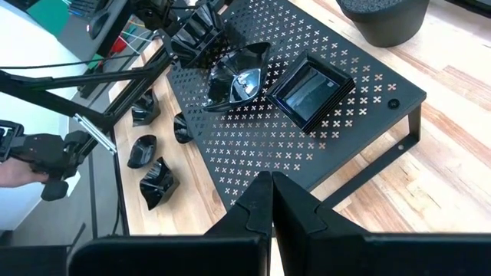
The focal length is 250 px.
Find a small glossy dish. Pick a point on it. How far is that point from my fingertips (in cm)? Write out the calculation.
Where the fingertips would meet: pixel (275, 181), depth ≈ 10.9 cm
Small glossy dish: pixel (238, 73), depth ≈ 29.8 cm
Forward = object depth - fingertip depth = 29.8 - 10.9 = 18.9 cm
Right of the fingertips ≈ -2.6 cm
Down from the fingertips ≈ -9.6 cm
Straight-line distance = √(forward² + right² + down²) = √(18.9² + (-2.6)² + (-9.6)²) = 21.4 cm
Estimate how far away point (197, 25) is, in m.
0.37
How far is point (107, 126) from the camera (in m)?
0.77
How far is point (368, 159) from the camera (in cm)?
33.8
